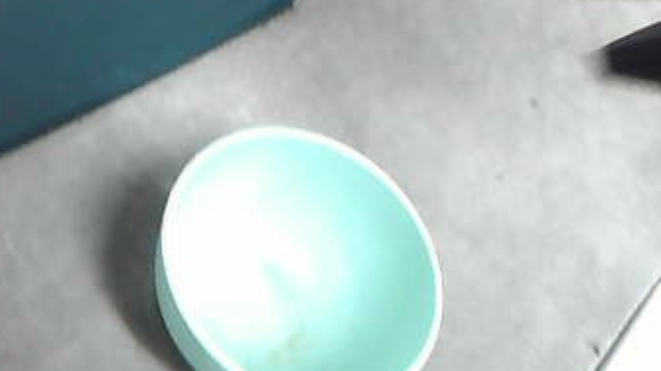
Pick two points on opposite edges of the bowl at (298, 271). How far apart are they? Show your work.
Actual span ≈ 11.8 cm
Edge pixels: (154, 270), (440, 270)
Span in pixels = 440 - 154 = 286 px
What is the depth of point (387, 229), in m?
0.393
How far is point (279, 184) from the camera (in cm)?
40.9
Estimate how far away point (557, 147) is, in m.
0.549
